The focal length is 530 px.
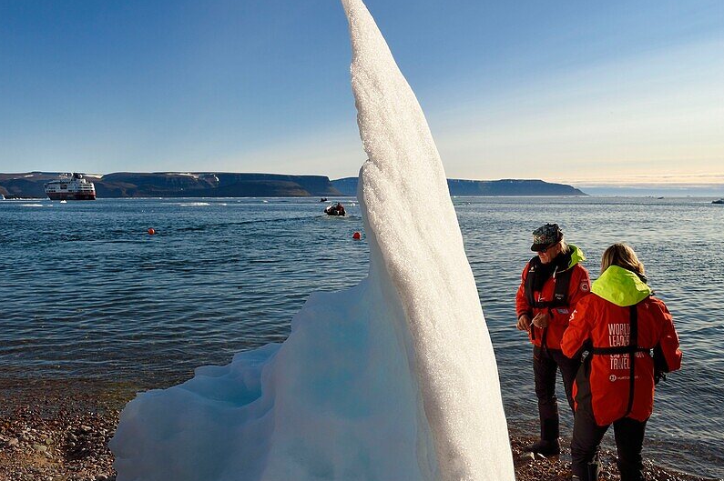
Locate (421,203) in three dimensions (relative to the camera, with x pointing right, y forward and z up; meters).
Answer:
(0.25, 2.26, 0.16)

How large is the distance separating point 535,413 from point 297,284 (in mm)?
13570

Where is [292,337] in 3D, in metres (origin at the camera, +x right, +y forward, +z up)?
(-0.45, 3.41, -0.63)

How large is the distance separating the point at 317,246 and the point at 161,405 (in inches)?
1248

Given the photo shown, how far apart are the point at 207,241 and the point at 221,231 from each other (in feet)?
34.1

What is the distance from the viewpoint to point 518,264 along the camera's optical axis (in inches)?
1005

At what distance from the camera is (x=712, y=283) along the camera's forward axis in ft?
64.4

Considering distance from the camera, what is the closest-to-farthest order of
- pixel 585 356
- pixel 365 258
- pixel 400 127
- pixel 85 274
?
pixel 400 127 → pixel 585 356 → pixel 85 274 → pixel 365 258

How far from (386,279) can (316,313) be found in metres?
1.42

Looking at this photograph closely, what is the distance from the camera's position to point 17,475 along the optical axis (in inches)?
211

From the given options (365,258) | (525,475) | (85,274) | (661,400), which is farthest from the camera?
(365,258)

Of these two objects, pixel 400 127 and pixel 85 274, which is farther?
pixel 85 274

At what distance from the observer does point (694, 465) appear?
6423mm

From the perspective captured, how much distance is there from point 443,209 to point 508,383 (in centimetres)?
740

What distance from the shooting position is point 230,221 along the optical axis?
66.2 metres

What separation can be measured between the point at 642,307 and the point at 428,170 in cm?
249

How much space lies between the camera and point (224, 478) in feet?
10.5

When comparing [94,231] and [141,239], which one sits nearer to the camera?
[141,239]

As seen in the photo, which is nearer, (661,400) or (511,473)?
(511,473)

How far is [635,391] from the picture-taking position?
4.06m

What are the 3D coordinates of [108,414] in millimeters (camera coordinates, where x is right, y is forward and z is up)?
(-3734, 7766, -2572)

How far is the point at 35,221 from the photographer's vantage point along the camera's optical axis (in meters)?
63.1

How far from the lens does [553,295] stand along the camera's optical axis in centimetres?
555
